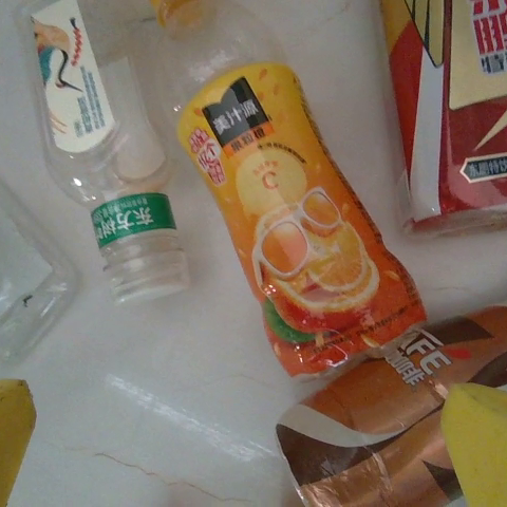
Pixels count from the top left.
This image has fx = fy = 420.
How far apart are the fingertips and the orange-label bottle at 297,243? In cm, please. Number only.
7.8

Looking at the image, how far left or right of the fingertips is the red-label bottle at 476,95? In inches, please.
3.2 right

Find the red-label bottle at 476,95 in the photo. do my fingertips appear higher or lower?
lower

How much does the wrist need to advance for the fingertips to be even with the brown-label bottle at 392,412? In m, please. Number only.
0.039

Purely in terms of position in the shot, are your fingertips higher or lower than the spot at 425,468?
higher

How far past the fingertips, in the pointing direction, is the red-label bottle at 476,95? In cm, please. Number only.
8.1

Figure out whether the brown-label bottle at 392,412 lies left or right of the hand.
right

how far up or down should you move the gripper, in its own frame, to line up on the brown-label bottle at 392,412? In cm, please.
4.6 down

